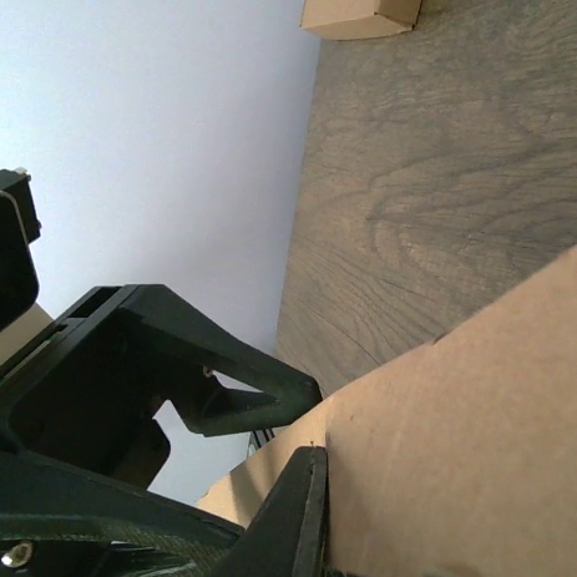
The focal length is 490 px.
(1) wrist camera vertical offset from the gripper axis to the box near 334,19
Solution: Up by 11.2 cm
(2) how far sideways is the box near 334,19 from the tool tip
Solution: Right by 0.3 cm
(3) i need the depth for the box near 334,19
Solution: Approx. 40.2 cm
